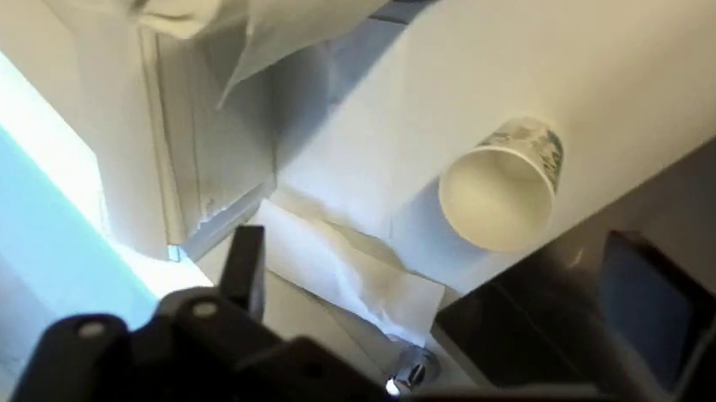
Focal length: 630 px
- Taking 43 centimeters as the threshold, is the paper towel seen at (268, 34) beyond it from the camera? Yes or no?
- No.
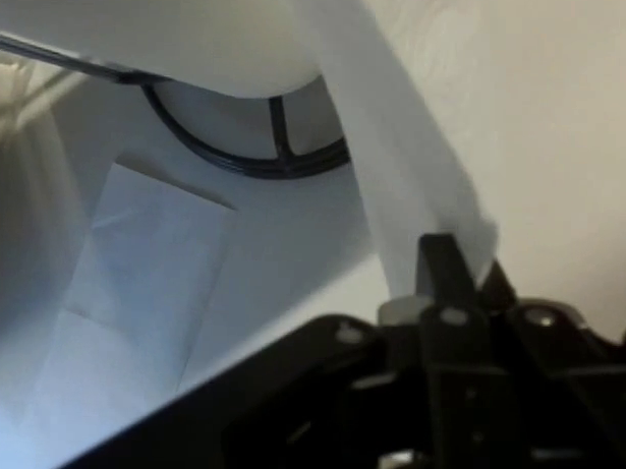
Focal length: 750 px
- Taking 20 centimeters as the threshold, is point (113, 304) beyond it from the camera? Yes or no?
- Yes.
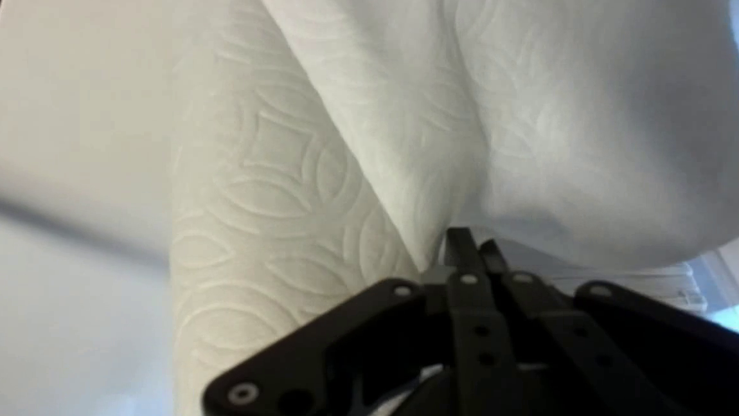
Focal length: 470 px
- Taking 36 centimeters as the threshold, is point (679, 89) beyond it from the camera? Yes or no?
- No.
